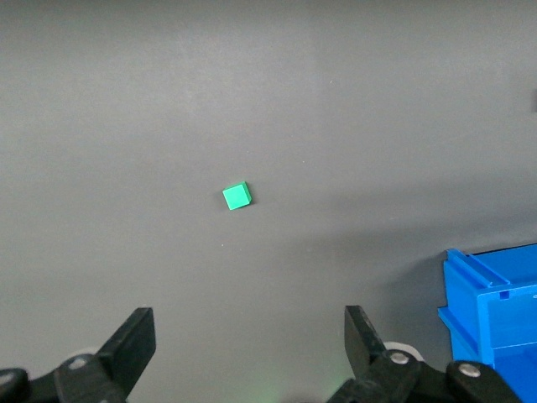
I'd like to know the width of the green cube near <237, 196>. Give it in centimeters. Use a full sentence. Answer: The green cube near <237, 196> is roughly 4.2 centimeters across.
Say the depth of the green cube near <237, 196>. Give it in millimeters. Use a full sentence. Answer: From the lens, the green cube near <237, 196> is about 562 millimeters away.
